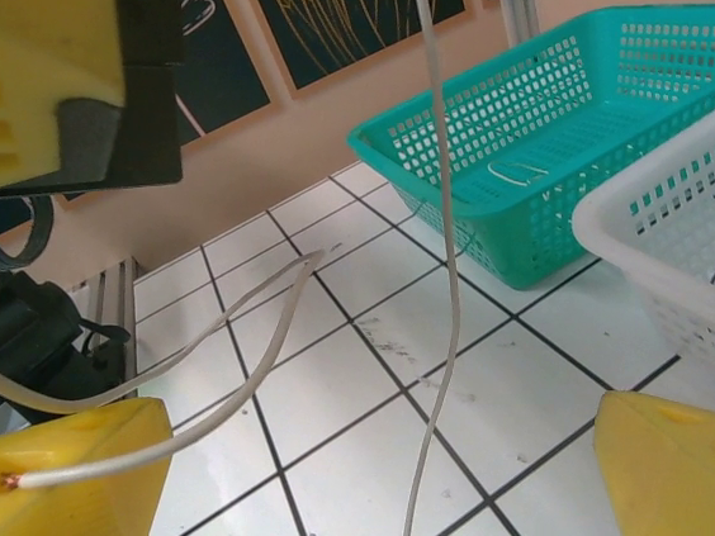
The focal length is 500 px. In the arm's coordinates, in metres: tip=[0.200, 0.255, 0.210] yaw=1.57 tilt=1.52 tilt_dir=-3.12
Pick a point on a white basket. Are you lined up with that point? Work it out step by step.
White basket: at (691, 209)
Going straight down, the gripper lands: below the picture
Offset right in the picture ≈ 0.166 m
Offset up in the picture ≈ 0.214 m
Picture right, in the arm's axes = (cos(yaw), sin(yaw)) = (cos(1.57), sin(1.57)) = (0.001, 1.000)
Picture up, in the arm's axes = (-sin(yaw), cos(yaw)) = (-1.000, 0.001)
Move = offset right * picture right + offset up * picture up = 0.166 * (0.001, 1.000) + 0.214 * (-1.000, 0.001) = (-0.214, 0.166) m
Goal = tip + move = (0.200, 0.255) + (-0.214, 0.166) = (-0.014, 0.421) m
Distance to move = sqrt((-0.214)^2 + 0.166^2) = 0.271 m
Lined up (within 0.02 m)? 0.271 >= 0.02, so no
